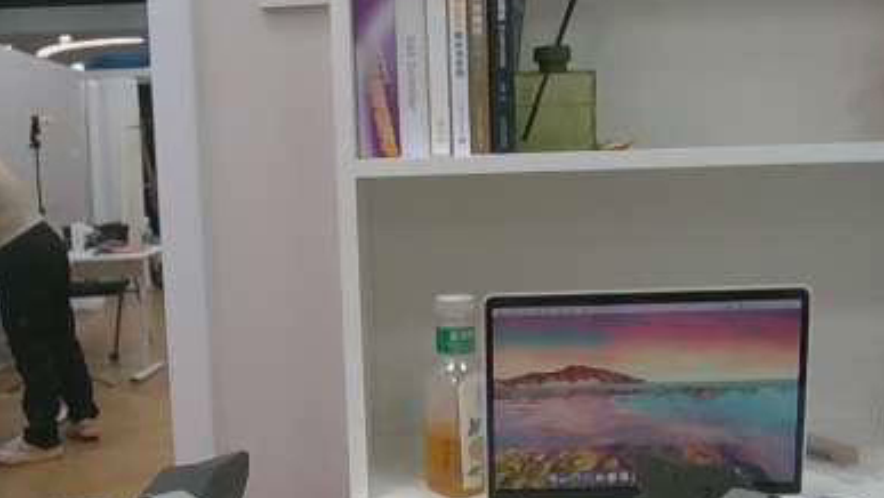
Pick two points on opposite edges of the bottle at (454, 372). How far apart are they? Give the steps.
Physical span ≈ 20.2 cm
Edges: (454, 295), (454, 496)
Apparent span = 496 - 295 = 201 px
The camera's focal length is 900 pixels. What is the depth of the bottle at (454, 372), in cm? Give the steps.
Depth = focal length · physical span / apparent span = 900 · 20.2 / 201 = 90.4 cm
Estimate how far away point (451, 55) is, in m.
0.908
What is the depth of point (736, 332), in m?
0.826
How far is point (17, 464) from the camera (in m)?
3.377
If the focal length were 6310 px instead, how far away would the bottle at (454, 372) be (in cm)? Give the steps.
Depth = focal length · physical span / apparent span = 6310 · 20.2 / 201 = 634.1 cm
